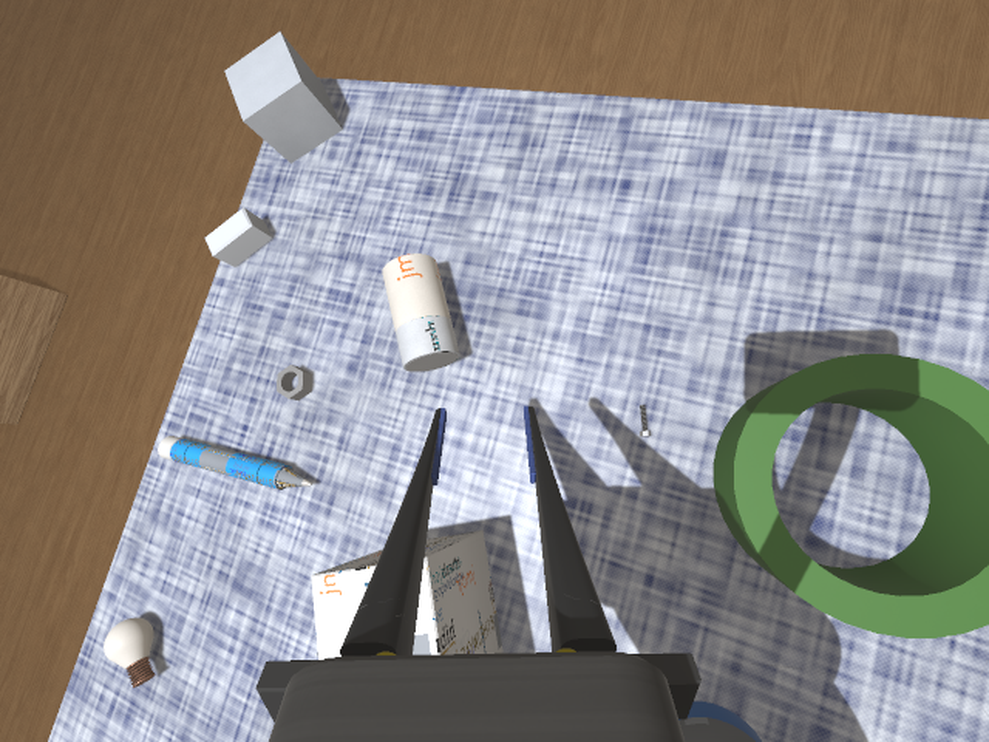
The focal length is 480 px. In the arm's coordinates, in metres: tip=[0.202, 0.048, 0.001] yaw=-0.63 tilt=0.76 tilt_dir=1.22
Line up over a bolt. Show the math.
Bolt: at (643, 422)
Going straight down, the gripper lands at: (528, 426)
Offset right in the picture ≈ 0.062 m
Offset up in the picture ≈ 0.000 m
Picture right, in the arm's axes = (cos(yaw), sin(yaw)) = (cos(-0.63), sin(-0.63)) = (0.808, -0.589)
Picture up, in the arm's axes = (-sin(yaw), cos(yaw)) = (0.589, 0.808)
Move = offset right × picture right + offset up × picture up = 0.062 × (0.808, -0.589) + 0.000 × (0.589, 0.808) = (0.050, -0.037) m
Goal = tip + move = (0.202, 0.048) + (0.050, -0.037) = (0.252, 0.011) m
Distance to move = √(0.050² + (-0.037)²) = 0.062 m
Lined up before the move (within 0.02 m)? 0.062 ≥ 0.02, so no
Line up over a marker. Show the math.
Marker: at (231, 462)
Going straight down, the gripper lands at: (528, 426)
Offset right in the picture ≈ -0.186 m
Offset up in the picture ≈ -0.017 m
Picture right, in the arm's axes = (cos(yaw), sin(yaw)) = (cos(-0.63), sin(-0.63)) = (0.808, -0.589)
Picture up, in the arm's axes = (-sin(yaw), cos(yaw)) = (0.589, 0.808)
Move = offset right × picture right + offset up × picture up = -0.186 × (0.808, -0.589) + (-0.017) × (0.589, 0.808) = (-0.160, 0.096) m
Goal = tip + move = (0.202, 0.048) + (-0.160, 0.096) = (0.042, 0.144) m
Distance to move = √((-0.160)² + 0.096²) = 0.187 m
Lined up before the move (within 0.02 m)? 0.187 ≥ 0.02, so no
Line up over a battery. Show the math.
Battery: at (419, 313)
Going straight down, the gripper lands at: (528, 426)
Offset right in the picture ≈ -0.053 m
Offset up in the picture ≈ 0.062 m
Picture right, in the arm's axes = (cos(yaw), sin(yaw)) = (cos(-0.63), sin(-0.63)) = (0.808, -0.589)
Picture up, in the arm's axes = (-sin(yaw), cos(yaw)) = (0.589, 0.808)
Move = offset right × picture right + offset up × picture up = -0.053 × (0.808, -0.589) + 0.062 × (0.589, 0.808) = (-0.006, 0.081) m
Goal = tip + move = (0.202, 0.048) + (-0.006, 0.081) = (0.196, 0.129) m
Distance to move = √((-0.006)² + 0.081²) = 0.081 m
Lined up before the move (within 0.02 m)? 0.081 ≥ 0.02, so no
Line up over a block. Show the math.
Block: at (238, 237)
Going straight down, the gripper lands at: (528, 426)
Offset right in the picture ≈ -0.191 m
Offset up in the picture ≈ 0.133 m
Picture right, in the arm's axes = (cos(yaw), sin(yaw)) = (cos(-0.63), sin(-0.63)) = (0.808, -0.589)
Picture up, in the arm's axes = (-sin(yaw), cos(yaw)) = (0.589, 0.808)
Move = offset right × picture right + offset up × picture up = -0.191 × (0.808, -0.589) + 0.133 × (0.589, 0.808) = (-0.076, 0.220) m
Goal = tip + move = (0.202, 0.048) + (-0.076, 0.220) = (0.126, 0.268) m
Distance to move = √((-0.076)² + 0.220²) = 0.233 m
Lined up before the move (within 0.02 m)? 0.233 ≥ 0.02, so no
